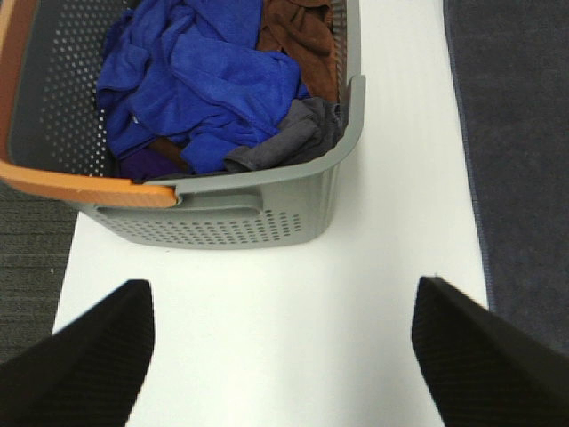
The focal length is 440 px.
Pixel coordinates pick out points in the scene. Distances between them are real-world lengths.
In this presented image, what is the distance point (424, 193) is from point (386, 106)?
112 mm

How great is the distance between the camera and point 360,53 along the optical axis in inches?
12.06

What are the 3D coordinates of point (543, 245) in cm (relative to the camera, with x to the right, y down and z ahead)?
(25.0, 5.0, 42.4)

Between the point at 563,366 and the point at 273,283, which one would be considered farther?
the point at 273,283

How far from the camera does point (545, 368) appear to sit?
0.246 feet

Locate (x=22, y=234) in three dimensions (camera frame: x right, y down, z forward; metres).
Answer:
(-0.742, 0.115, 1.265)

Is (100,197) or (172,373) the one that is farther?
(172,373)

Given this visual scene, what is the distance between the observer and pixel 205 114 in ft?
1.381

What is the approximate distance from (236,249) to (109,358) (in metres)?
0.340

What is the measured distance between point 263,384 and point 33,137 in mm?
280

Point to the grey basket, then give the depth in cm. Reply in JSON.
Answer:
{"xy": [231, 209], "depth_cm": 32.3}

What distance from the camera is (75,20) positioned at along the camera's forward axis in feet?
1.351

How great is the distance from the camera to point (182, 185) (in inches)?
10.44

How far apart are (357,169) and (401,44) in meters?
0.177

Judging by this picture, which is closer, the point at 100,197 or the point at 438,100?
the point at 100,197

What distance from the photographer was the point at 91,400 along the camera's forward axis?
3.31 inches

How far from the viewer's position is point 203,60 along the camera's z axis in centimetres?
43.8

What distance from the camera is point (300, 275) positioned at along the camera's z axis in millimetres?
429
